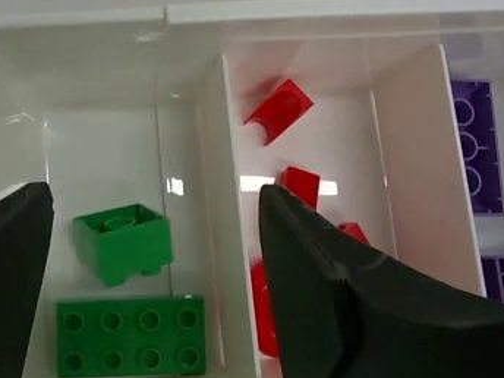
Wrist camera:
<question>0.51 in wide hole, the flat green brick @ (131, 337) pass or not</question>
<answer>No.</answer>
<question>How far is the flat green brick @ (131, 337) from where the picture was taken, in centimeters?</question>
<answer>Roughly 24.0 cm.</answer>
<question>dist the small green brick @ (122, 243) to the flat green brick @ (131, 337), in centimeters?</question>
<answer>Roughly 4.1 cm.</answer>
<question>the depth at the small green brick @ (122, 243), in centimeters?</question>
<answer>Roughly 23.3 cm.</answer>
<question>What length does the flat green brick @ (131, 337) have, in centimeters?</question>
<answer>Roughly 6.1 cm.</answer>
